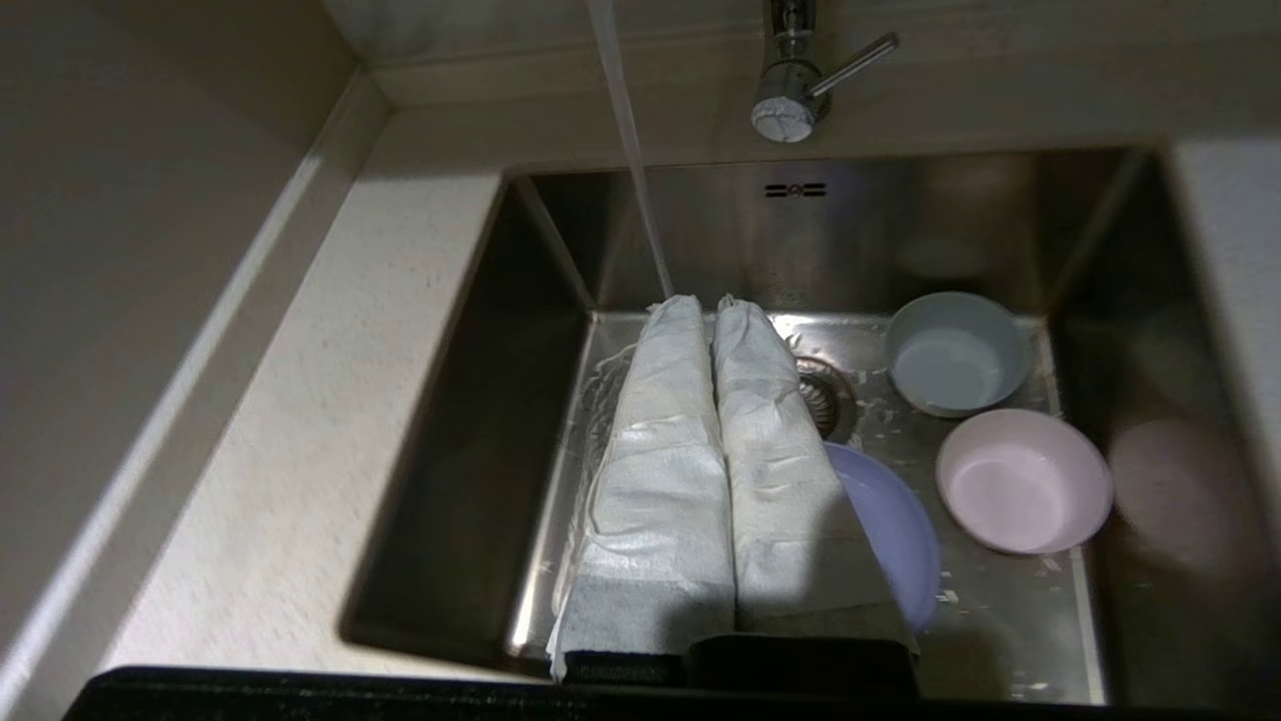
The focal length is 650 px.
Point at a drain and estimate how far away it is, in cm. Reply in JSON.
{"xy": [825, 389], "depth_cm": 63.4}
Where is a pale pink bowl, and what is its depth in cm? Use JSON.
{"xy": [1025, 479], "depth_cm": 53.9}
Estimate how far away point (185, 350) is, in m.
0.474
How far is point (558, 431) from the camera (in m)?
0.663
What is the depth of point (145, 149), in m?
0.443
